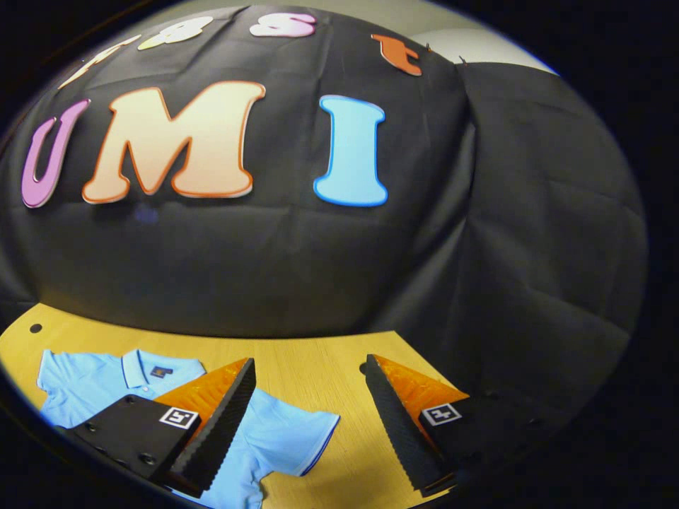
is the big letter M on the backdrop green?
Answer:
No, the M is a peach or light orange color with a darker orange edge.
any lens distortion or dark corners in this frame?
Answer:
Yes, it has a strong fisheye look with curved edges and black corners.
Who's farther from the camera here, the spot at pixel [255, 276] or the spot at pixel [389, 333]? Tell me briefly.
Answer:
the spot at pixel [389, 333]
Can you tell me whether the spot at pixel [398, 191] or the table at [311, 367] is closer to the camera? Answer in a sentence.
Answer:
The closer one is the table at [311, 367].
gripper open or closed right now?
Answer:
It's open, with a clear gap between the two fingers.
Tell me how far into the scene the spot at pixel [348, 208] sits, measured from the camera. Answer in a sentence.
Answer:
The camera is 44.5 cm from the spot at pixel [348, 208].
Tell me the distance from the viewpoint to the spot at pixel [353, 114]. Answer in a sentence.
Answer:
That's 42.3 cm.
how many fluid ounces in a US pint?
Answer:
There are 16 US fluid ounces in a US pint.
